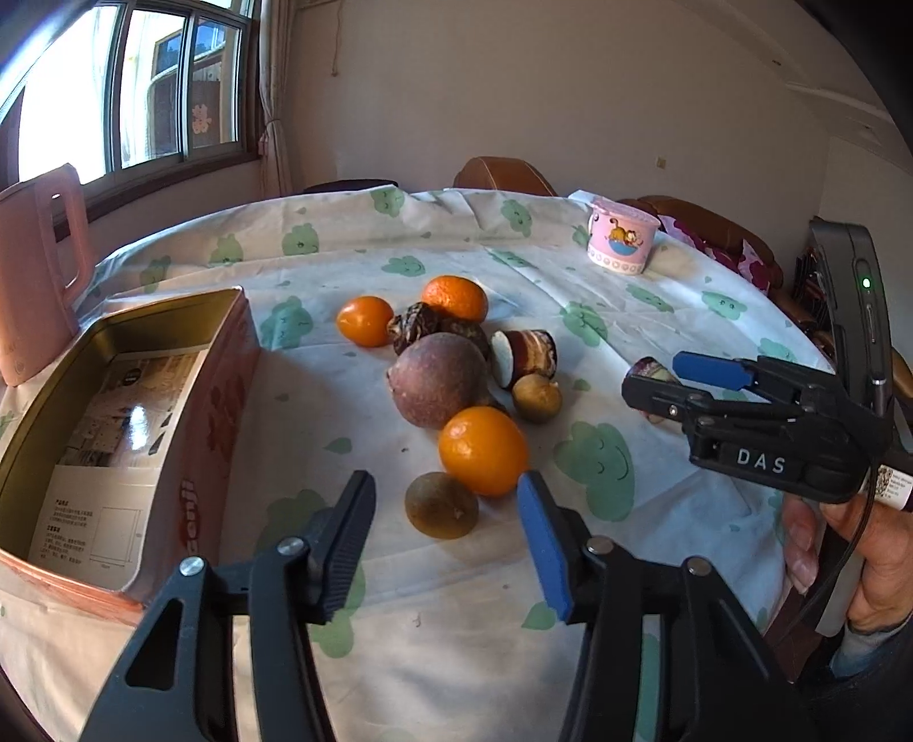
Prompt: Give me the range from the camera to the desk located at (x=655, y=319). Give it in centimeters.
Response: approx. 30.8 cm

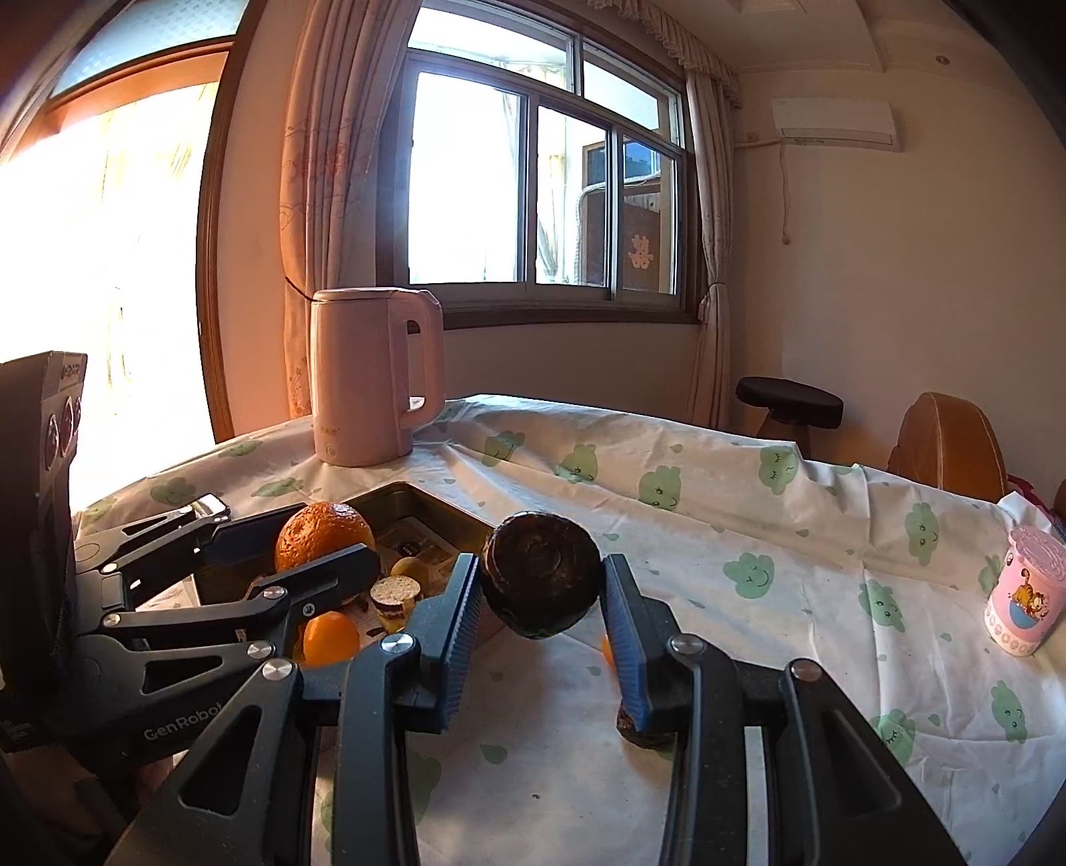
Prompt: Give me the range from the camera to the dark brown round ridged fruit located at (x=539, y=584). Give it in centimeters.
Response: approx. 10.9 cm

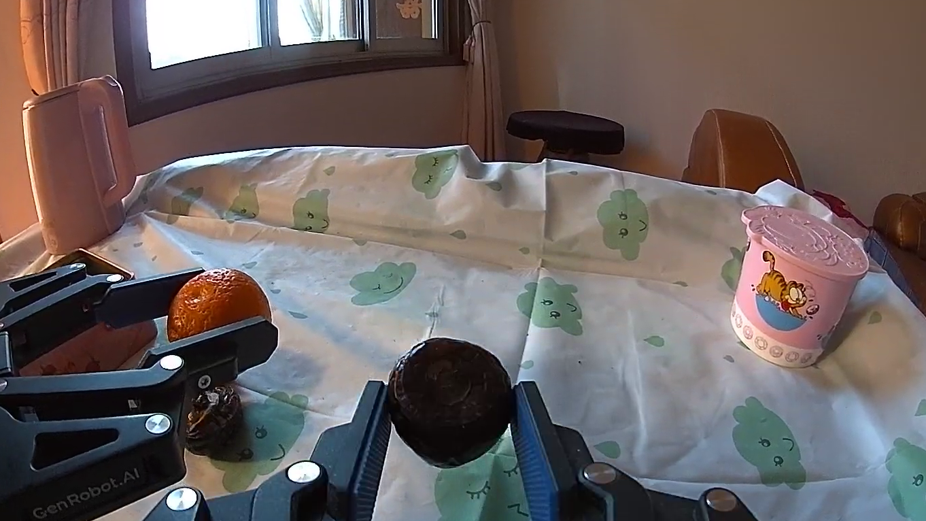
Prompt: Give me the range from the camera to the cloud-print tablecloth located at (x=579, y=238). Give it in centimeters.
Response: approx. 32.5 cm

